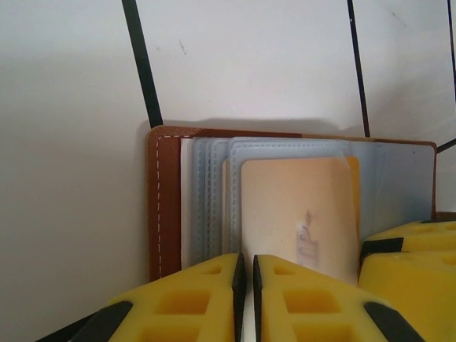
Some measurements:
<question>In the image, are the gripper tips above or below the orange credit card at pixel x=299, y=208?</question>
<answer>below</answer>
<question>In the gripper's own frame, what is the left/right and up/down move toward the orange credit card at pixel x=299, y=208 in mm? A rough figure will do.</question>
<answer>18 mm to the right; 8 mm up</answer>
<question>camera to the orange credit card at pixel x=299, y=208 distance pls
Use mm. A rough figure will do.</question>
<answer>108 mm</answer>
